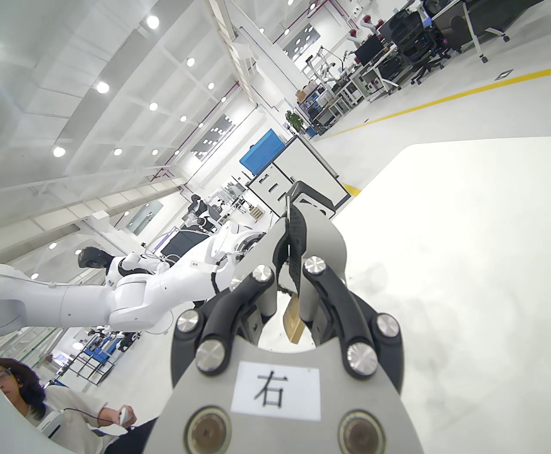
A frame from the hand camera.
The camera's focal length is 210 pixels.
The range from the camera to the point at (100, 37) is 266cm.
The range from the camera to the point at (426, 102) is 260cm.
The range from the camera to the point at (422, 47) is 332cm.
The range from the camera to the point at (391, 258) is 33cm.
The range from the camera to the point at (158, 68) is 389cm.
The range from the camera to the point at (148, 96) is 421cm.
